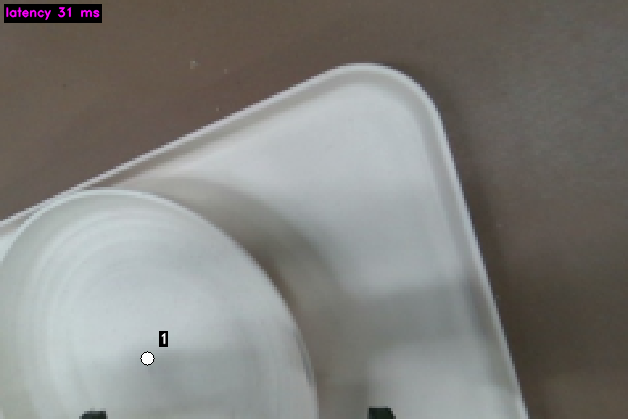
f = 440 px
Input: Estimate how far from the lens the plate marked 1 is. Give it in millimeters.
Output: I'd say 243 mm.
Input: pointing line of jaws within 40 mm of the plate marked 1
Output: no
